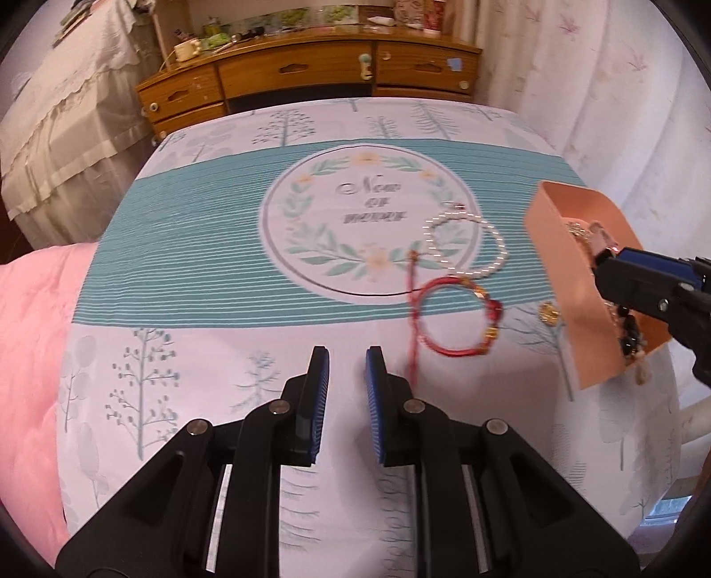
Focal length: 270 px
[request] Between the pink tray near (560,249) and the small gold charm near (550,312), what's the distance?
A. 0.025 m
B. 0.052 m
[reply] B.
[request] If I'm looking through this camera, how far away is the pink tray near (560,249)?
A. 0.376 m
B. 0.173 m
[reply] B.
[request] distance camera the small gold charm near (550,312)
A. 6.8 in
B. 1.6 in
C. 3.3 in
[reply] A.
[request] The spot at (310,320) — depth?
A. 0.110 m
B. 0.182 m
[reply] B.
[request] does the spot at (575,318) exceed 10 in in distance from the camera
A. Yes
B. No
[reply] B.
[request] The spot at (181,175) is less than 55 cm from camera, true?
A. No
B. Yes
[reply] B.
